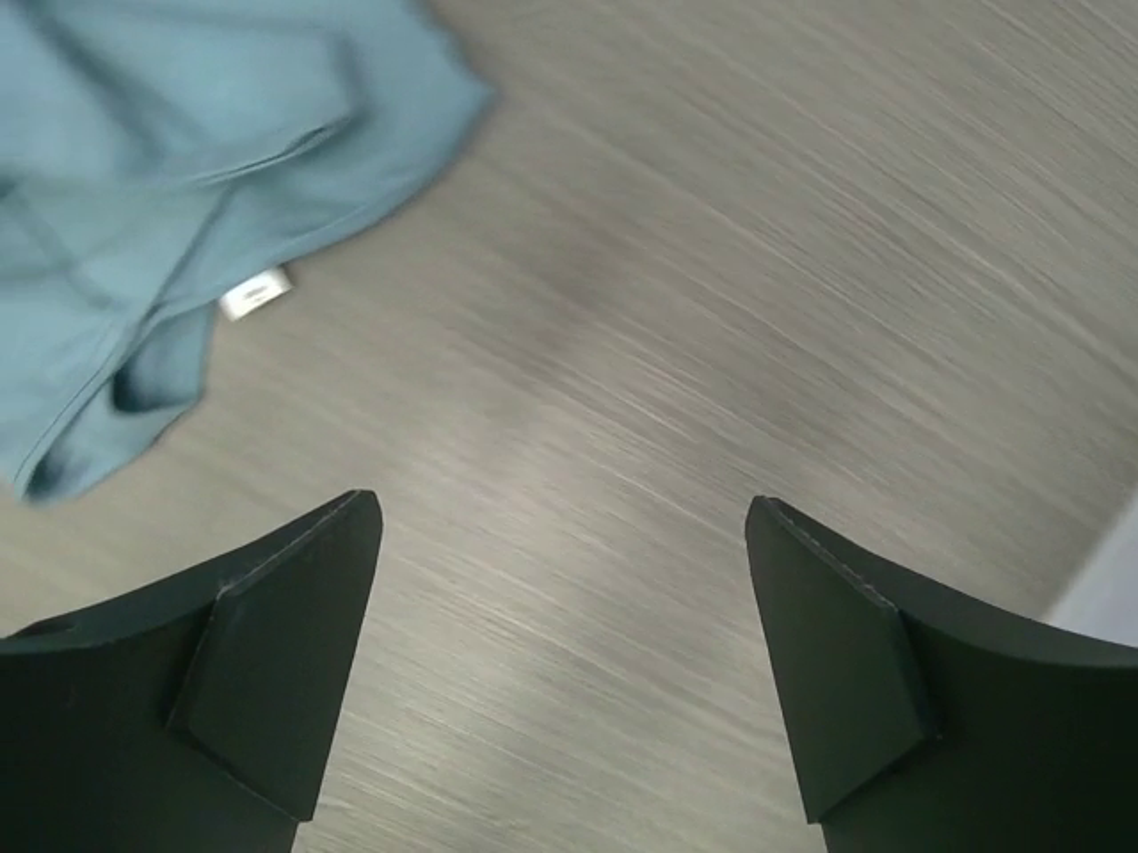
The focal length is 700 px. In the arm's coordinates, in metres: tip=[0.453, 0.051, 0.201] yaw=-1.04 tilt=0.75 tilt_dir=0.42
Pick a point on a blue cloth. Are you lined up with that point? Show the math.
Blue cloth: at (191, 143)
Spot straight below the gripper: (528, 414)
Error right in the image ≈ -0.137 m
Error up in the image ≈ 0.114 m
Image right, in the arm's axes = (cos(yaw), sin(yaw)) = (cos(-1.04), sin(-1.04)) = (0.506, -0.862)
Image up, in the arm's axes = (-sin(yaw), cos(yaw)) = (0.862, 0.506)
Move = error right · image right + error up · image up = -0.137 · (0.506, -0.862) + 0.114 · (0.862, 0.506) = (0.029, 0.176) m
New position = tip + move = (0.453, 0.051) + (0.029, 0.176) = (0.482, 0.227) m
Distance to move = √(0.029² + 0.176²) = 0.178 m
Lined up (within 0.02 m)? 0.178 ≥ 0.02, so no
